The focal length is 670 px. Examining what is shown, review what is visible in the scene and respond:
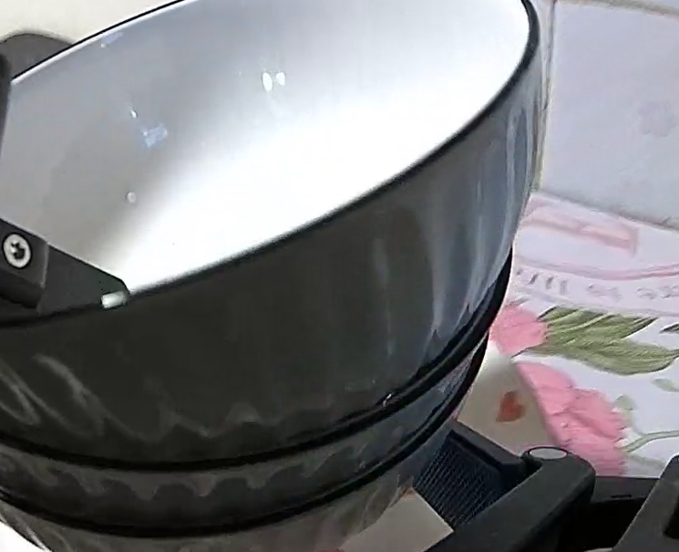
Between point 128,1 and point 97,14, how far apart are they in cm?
3.3

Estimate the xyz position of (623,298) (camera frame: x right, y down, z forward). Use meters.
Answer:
(0.149, 0.012, 0.332)

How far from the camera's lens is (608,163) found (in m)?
0.41

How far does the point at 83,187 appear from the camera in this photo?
0.14 m

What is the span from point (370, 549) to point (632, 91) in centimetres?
32.1

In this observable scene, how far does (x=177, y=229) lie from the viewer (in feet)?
0.50

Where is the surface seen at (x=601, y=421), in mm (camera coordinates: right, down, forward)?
(111, 58, 262)

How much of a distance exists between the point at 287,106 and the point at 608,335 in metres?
0.22

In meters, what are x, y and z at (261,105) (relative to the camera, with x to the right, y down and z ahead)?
(-0.017, -0.039, 0.152)

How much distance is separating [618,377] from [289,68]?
0.21 metres

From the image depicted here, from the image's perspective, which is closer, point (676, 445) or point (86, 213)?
point (86, 213)

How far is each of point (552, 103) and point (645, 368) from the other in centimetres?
18.9

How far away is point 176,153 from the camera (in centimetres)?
15.3

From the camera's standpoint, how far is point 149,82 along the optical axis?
0.15 m

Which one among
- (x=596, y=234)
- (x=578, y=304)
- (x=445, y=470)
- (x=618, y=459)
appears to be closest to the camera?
(x=445, y=470)

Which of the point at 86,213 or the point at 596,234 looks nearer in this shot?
the point at 86,213

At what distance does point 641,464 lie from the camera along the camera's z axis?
0.24 metres

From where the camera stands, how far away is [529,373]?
0.29m

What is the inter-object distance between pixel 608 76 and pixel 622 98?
0.052ft

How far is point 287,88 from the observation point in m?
0.15

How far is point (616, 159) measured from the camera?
15.92 inches

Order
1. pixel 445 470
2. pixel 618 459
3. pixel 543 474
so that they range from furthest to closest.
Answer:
1. pixel 618 459
2. pixel 445 470
3. pixel 543 474

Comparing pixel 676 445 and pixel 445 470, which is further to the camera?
pixel 676 445
